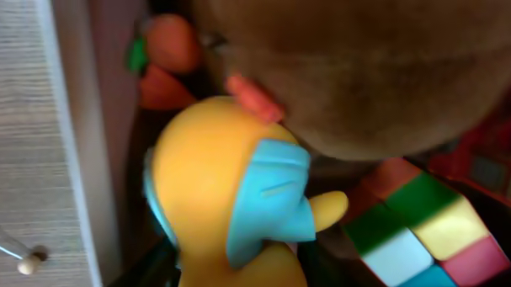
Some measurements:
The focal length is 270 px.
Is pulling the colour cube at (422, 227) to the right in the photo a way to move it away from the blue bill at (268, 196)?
yes
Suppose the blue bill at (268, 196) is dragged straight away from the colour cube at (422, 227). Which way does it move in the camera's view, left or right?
left
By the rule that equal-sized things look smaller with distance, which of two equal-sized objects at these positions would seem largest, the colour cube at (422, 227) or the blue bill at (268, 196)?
the blue bill
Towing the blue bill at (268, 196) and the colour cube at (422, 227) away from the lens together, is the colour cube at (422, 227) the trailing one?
no
